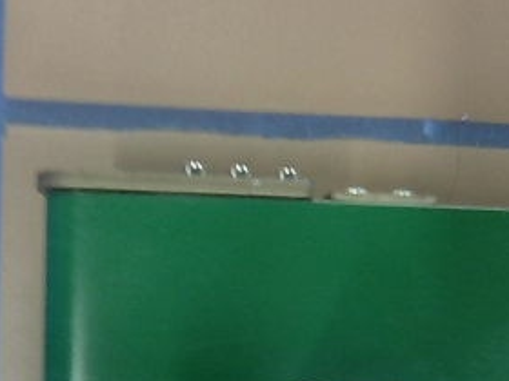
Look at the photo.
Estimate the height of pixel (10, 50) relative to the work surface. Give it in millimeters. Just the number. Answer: 0
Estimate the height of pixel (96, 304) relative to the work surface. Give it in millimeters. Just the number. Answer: 69
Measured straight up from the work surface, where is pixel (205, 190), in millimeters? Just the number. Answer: 70
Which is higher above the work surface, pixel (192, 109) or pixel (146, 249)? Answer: pixel (146, 249)
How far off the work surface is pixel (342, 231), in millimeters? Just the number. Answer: 69
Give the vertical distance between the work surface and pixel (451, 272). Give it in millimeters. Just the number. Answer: 69
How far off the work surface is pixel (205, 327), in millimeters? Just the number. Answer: 69
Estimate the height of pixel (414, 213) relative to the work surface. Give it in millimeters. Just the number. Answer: 69
